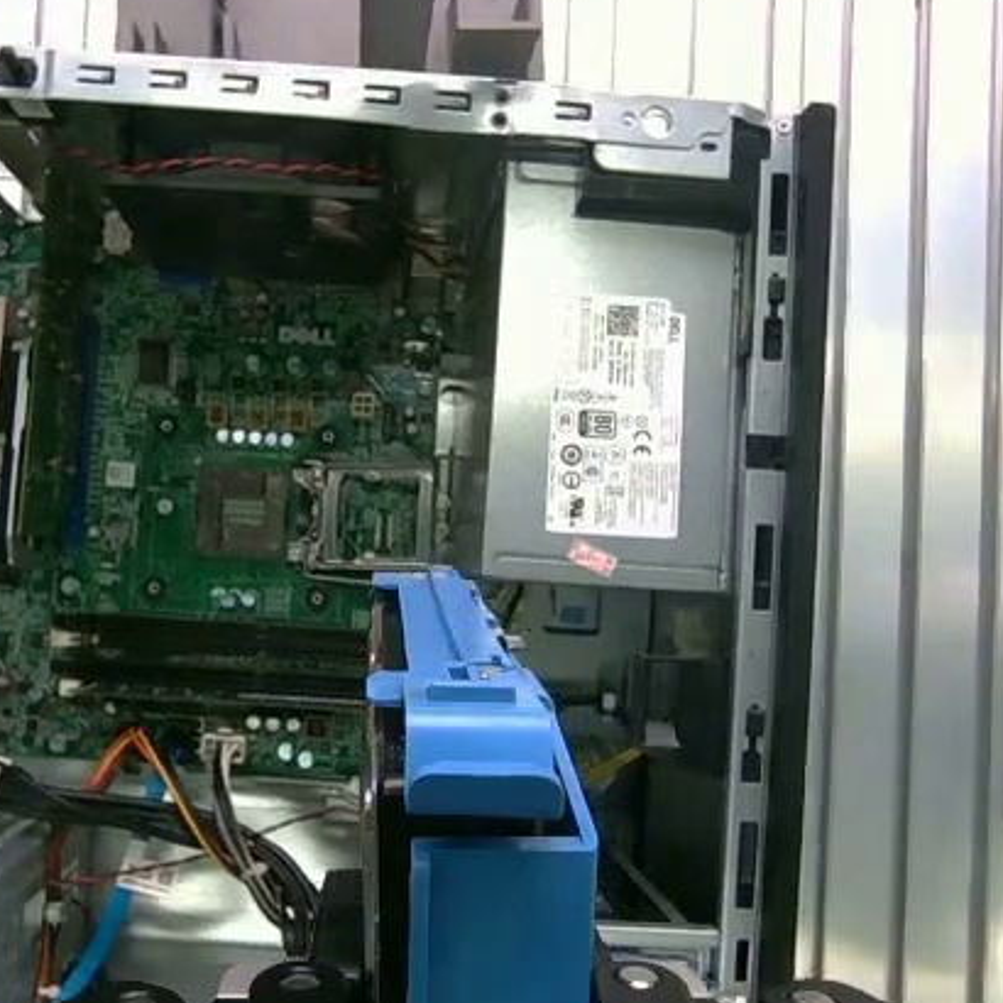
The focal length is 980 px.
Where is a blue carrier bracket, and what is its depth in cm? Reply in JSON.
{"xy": [478, 713], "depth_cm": 11.1}
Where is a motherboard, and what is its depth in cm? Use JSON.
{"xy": [167, 470], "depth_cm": 44.9}
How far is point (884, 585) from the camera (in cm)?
47.6
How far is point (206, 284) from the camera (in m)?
0.453
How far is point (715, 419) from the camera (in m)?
0.311
